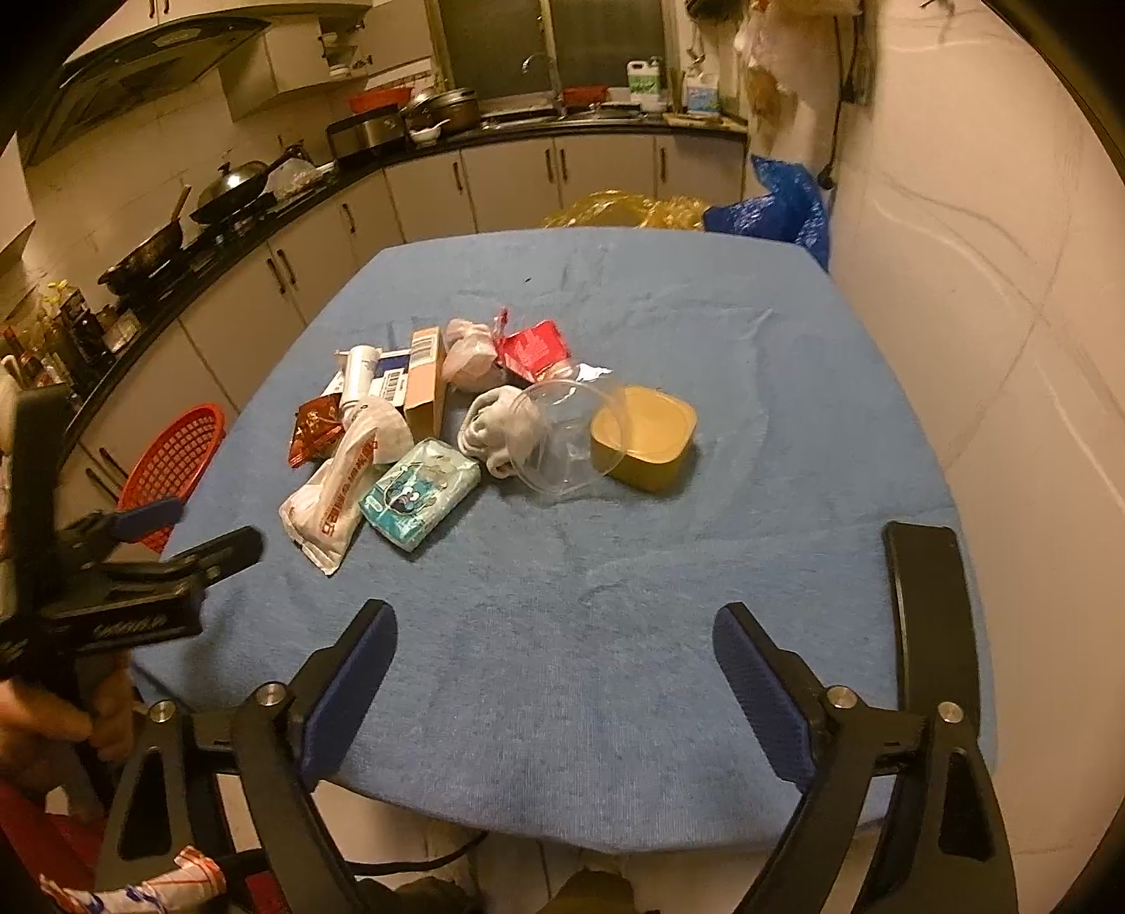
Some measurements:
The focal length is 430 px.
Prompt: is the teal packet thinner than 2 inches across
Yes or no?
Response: no

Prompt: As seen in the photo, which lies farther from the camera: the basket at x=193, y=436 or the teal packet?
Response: the basket

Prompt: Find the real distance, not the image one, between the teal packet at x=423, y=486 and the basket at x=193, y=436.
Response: approximately 17.6 inches

